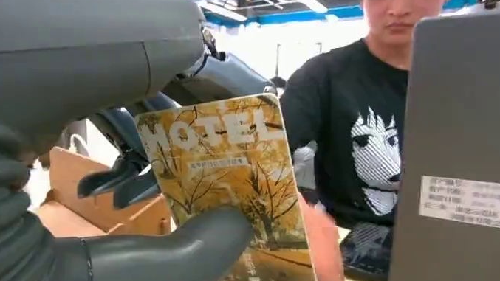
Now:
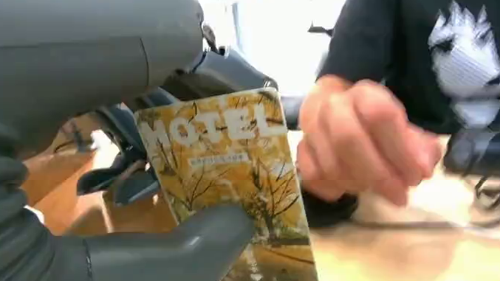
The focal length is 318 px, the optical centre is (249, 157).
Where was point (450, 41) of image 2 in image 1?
[366, 139]
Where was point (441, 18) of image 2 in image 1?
[360, 118]
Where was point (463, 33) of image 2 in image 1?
[375, 135]
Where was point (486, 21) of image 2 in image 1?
[394, 128]
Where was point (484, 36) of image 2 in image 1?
[390, 140]
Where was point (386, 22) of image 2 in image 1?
[317, 113]
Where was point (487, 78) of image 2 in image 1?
[390, 174]
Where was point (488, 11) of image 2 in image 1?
[396, 121]
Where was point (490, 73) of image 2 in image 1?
[393, 171]
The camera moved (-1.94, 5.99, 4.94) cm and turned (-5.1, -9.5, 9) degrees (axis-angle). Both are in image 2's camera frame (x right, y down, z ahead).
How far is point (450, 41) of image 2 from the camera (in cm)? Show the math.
Match in image 1: (366, 139)
Lens distortion: small
Corrected for the turn = (366, 139) rotated by (5.1, 9.5, -9) degrees = (425, 84)
Parallax in y = 84 - 41 = 43 px
Pixels from centre = 84 - 157 = -73 px
Depth = (focal length · move down - pixels from centre · move ahead) / parallax = (318 · 5.99 - (-73) · 4.94) / 43 = (1904.82 - (-360.62)) / 43 = 2265.44 / 43 = 52.7 cm
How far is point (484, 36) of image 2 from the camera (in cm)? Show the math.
Match in image 1: (390, 140)
Lens distortion: small
Corrected for the turn = (390, 140) rotated by (5.1, 9.5, -9) degrees = (453, 80)
Parallax in y = 80 - 36 = 44 px
Pixels from centre = 80 - 157 = -77 px
Depth = (focal length · move down - pixels from centre · move ahead) / parallax = (318 · 5.99 - (-77) · 4.94) / 44 = (1904.82 - (-380.38)) / 44 = 2285.2 / 44 = 51.9 cm
